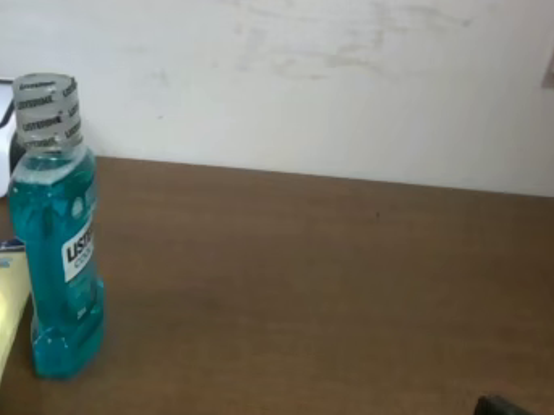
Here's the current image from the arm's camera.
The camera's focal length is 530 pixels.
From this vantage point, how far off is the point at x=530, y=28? 0.591 m
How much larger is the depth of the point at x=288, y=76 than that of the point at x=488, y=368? 0.218 m
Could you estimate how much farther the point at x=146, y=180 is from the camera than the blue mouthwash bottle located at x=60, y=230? 0.315 m
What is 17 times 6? 17 times 6 is 102.
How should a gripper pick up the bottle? Grip the body gently, keeping it upright.
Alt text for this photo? A bottle stands at the left of a mostly empty brown tabletop against a scuffed white wall.
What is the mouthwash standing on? The mouthwash is standing on a brown table.
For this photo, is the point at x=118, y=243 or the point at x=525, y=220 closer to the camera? The point at x=118, y=243
